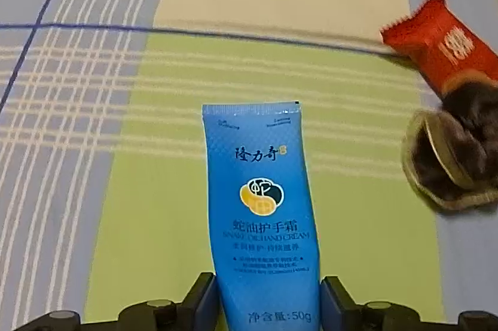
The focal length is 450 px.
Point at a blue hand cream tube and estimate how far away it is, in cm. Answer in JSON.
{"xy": [264, 245], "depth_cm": 14.7}
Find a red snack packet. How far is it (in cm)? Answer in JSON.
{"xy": [433, 37], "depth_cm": 21.1}
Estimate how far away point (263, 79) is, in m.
0.217
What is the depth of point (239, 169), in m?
0.154
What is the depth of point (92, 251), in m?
0.174
